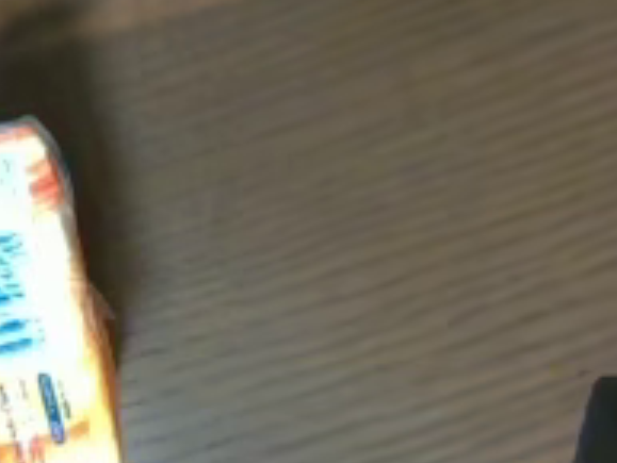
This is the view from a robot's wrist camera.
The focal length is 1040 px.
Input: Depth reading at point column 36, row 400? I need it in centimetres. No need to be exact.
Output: 21 cm
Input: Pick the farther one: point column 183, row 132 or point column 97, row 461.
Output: point column 183, row 132
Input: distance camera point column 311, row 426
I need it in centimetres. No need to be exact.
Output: 27 cm
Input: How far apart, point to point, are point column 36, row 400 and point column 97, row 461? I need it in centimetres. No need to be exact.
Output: 2 cm
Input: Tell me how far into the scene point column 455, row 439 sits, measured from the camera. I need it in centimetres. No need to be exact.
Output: 28 cm
